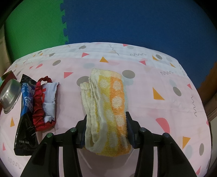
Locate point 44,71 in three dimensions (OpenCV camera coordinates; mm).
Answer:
(-197, -63, 195)

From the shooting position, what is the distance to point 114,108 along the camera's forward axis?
0.330 ft

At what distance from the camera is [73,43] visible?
13.15 inches

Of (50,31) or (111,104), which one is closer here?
(111,104)

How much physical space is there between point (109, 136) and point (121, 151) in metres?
0.023

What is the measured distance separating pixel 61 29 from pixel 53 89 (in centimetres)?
35.7

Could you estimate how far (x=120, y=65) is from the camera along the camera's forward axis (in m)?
0.210

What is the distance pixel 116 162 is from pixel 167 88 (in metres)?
0.188

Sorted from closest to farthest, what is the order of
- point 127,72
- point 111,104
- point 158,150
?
point 158,150, point 111,104, point 127,72

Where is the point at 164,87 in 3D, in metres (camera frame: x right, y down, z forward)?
(0.135, -0.011, 0.167)

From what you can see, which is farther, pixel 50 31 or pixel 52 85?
pixel 50 31

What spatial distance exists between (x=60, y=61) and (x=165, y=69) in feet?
1.116

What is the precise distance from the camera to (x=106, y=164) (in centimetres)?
7.8

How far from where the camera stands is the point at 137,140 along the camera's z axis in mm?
65

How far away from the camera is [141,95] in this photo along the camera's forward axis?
149 millimetres

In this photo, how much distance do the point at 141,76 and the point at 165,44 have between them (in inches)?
10.78

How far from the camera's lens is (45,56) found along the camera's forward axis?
26.6 cm

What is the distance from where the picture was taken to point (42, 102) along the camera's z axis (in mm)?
113

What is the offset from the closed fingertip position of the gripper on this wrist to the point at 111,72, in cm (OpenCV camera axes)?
(0.5, -6.7, 0.3)

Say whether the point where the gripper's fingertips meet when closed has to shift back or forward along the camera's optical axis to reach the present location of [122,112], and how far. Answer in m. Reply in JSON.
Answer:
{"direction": "back", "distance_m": 0.030}

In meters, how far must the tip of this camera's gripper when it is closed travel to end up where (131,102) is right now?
0.045

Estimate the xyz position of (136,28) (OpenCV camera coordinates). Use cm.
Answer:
(11.6, -26.0, 25.4)

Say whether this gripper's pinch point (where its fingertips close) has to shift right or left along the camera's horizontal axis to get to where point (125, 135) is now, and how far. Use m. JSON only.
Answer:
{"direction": "right", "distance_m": 0.018}

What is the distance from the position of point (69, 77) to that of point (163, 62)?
311 mm

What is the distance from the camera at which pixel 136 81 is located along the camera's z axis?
0.172 meters

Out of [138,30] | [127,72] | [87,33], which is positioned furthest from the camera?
[87,33]

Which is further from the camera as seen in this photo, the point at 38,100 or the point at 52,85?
the point at 52,85
